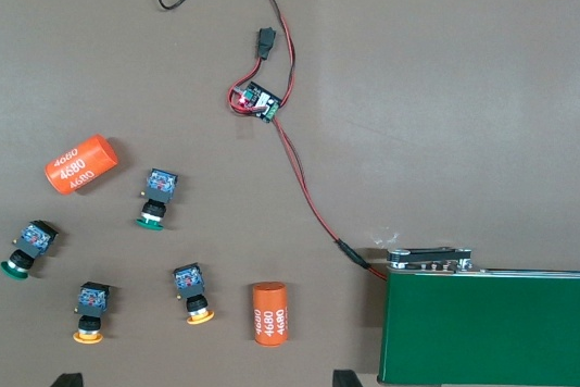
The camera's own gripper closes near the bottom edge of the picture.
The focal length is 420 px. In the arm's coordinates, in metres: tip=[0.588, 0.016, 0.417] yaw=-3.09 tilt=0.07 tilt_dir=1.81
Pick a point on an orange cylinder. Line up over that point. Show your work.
Orange cylinder: pixel (78, 166)
Spot straight below the gripper: (226, 219)
Error right in the image ~ -0.183 m
Error up in the image ~ 0.079 m
Image right, in the arm's axes = (cos(yaw), sin(yaw)) = (cos(-3.09), sin(-3.09)) = (-0.999, -0.052)
Image up, in the arm's axes = (-sin(yaw), cos(yaw)) = (0.052, -0.999)
Move = error right * image right + error up * image up = -0.183 * (-0.999, -0.052) + 0.079 * (0.052, -0.999) = (0.187, -0.069) m
Goal = tip + move = (0.588, 0.016) + (0.187, -0.069) = (0.775, -0.053) m
Length of the move = sqrt(0.187**2 + (-0.069)**2) = 0.199 m
Lined up already (within 0.02 m)? 0.199 >= 0.02, so no
